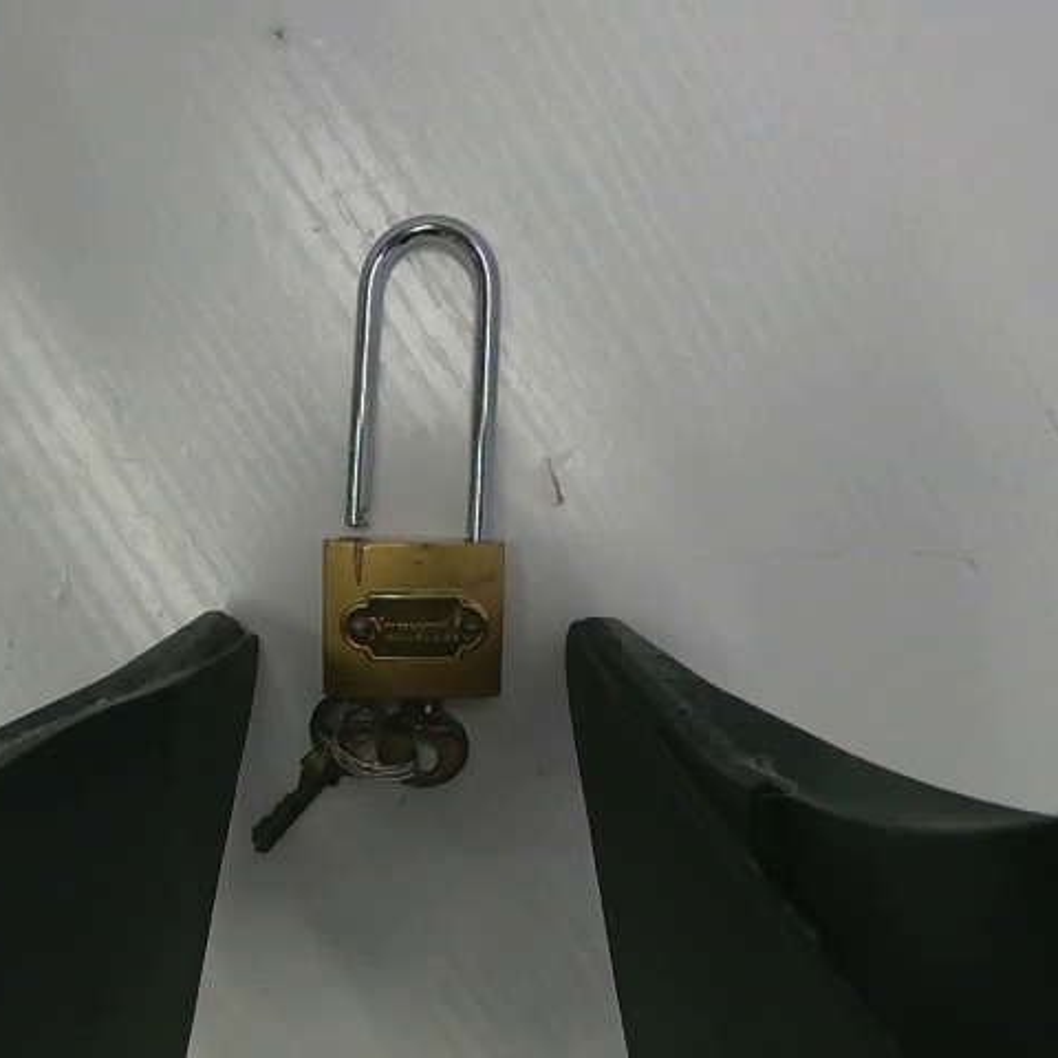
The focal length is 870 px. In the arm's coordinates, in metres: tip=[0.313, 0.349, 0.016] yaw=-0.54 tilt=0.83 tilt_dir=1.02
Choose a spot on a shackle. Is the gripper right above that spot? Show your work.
Shackle: at (411, 232)
Where the gripper would land: (407, 630)
Offset right in the picture ≈ 0.000 m
Offset up in the picture ≈ 0.068 m
Picture right, in the arm's axes = (cos(yaw), sin(yaw)) = (cos(-0.54), sin(-0.54)) = (0.858, -0.514)
Picture up, in the arm's axes = (-sin(yaw), cos(yaw)) = (0.514, 0.858)
Move = offset right · picture right + offset up · picture up = 0.000 · (0.858, -0.514) + 0.068 · (0.514, 0.858) = (0.035, 0.058) m
Goal = tip + move = (0.313, 0.349) + (0.035, 0.058) = (0.348, 0.407) m
Length of the move = √(0.035² + 0.058²) = 0.068 m
Lined up (within 0.02 m)? 0.068 ≥ 0.02, so no
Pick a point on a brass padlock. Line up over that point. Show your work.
Brass padlock: at (415, 607)
Where the gripper would land: (407, 630)
Offset right in the picture ≈ 0.002 m
Offset up in the picture ≈ 0.005 m
Picture right, in the arm's axes = (cos(yaw), sin(yaw)) = (cos(-0.54), sin(-0.54)) = (0.858, -0.514)
Picture up, in the arm's axes = (-sin(yaw), cos(yaw)) = (0.514, 0.858)
Move = offset right · picture right + offset up · picture up = 0.002 · (0.858, -0.514) + 0.005 · (0.514, 0.858) = (0.004, 0.003) m
Goal = tip + move = (0.313, 0.349) + (0.004, 0.003) = (0.317, 0.352) m
Length of the move = √(0.004² + 0.003²) = 0.005 m
Lined up before the move (within 0.02 m)? 0.005 < 0.02, so yes
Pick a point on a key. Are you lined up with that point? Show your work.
Key: at (322, 772)
Where the gripper would land: (407, 630)
Offset right in the picture ≈ -0.014 m
Offset up in the picture ≈ -0.025 m
Picture right, in the arm's axes = (cos(yaw), sin(yaw)) = (cos(-0.54), sin(-0.54)) = (0.858, -0.514)
Picture up, in the arm's axes = (-sin(yaw), cos(yaw)) = (0.514, 0.858)
Move = offset right · picture right + offset up · picture up = -0.014 · (0.858, -0.514) + (-0.025) · (0.514, 0.858) = (-0.025, -0.014) m
Goal = tip + move = (0.313, 0.349) + (-0.025, -0.014) = (0.288, 0.335) m
Length of the move = √((-0.025)² + (-0.014)²) = 0.029 m
Lined up (within 0.02 m)? 0.029 ≥ 0.02, so no
